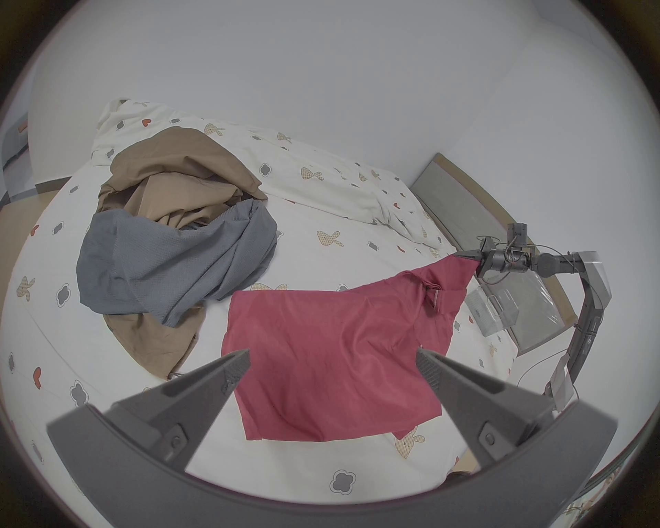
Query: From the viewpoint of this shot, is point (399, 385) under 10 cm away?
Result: No
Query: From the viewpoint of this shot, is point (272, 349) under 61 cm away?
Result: Yes
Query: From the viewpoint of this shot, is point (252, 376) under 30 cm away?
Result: Yes
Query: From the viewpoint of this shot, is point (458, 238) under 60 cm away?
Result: No
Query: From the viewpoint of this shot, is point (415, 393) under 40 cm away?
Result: Yes
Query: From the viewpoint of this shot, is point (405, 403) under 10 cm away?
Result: No
